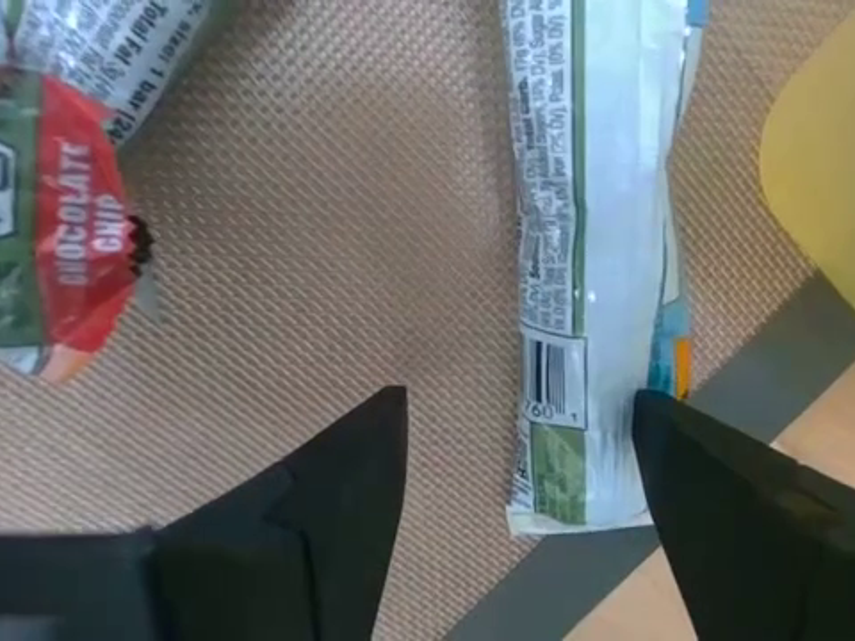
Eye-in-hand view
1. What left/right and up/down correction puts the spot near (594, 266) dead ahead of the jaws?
right 0.9cm; up 3.0cm
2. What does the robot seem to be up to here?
It seems to be lining up to pick up, or having just put down, a wrapped snack bar.
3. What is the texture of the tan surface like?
It has a fine woven texture, like a mesh fabric or placemat.
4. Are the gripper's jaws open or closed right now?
They're open.
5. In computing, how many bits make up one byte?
Eight bits
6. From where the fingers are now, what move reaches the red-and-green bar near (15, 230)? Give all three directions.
left 6.6cm; up 4.1cm; back 2.8cm
